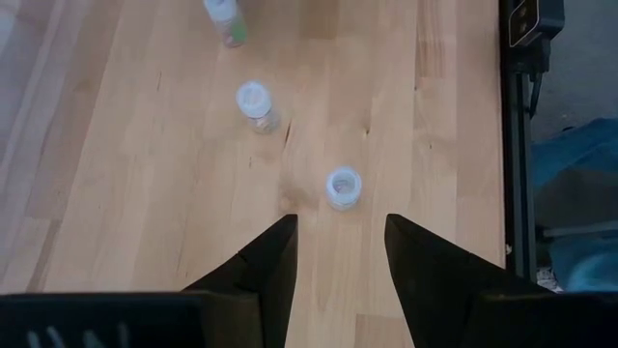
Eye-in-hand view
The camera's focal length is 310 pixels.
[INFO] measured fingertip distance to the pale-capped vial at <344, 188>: 18 cm.
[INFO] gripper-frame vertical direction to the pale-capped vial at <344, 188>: Down.
